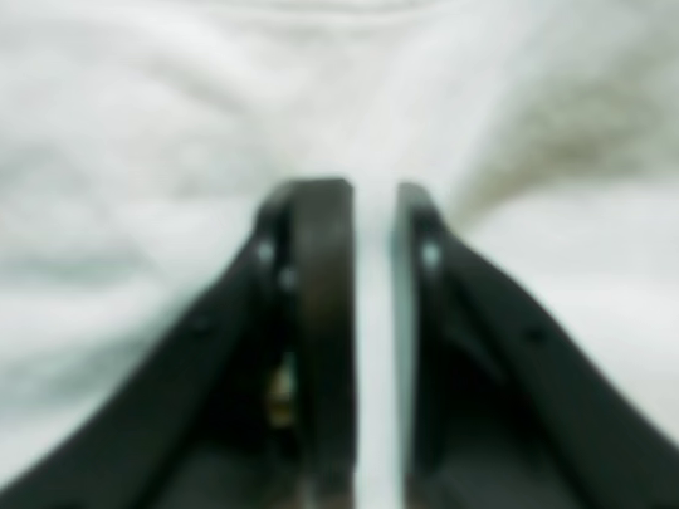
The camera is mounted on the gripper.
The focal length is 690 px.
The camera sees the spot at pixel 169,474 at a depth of 66 millimeters.
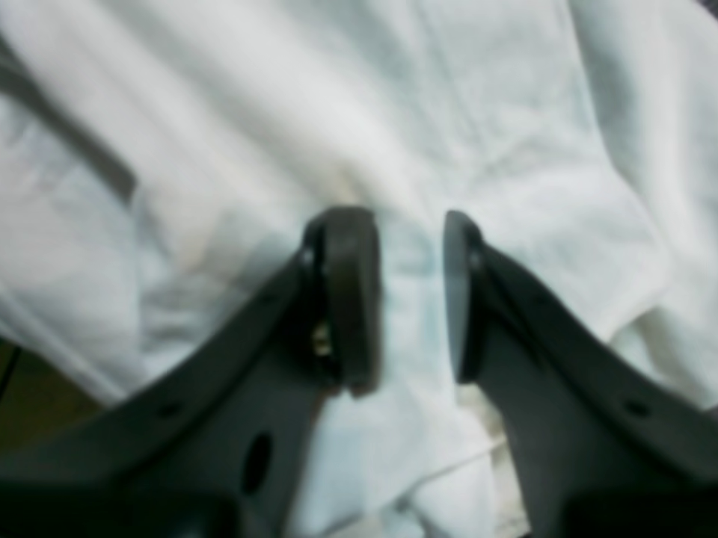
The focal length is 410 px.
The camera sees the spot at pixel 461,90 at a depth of 116 millimeters.
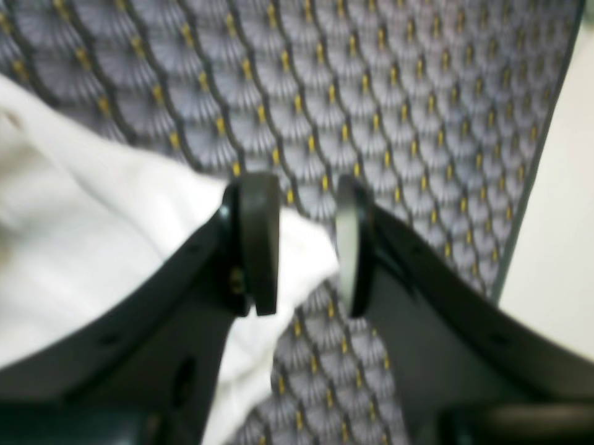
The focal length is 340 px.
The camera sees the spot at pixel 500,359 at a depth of 51 millimeters.
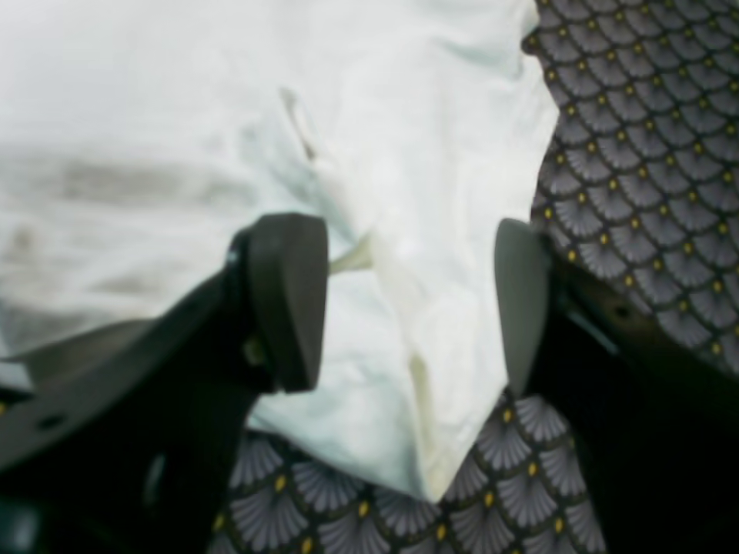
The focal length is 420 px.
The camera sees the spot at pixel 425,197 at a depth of 224 millimeters.
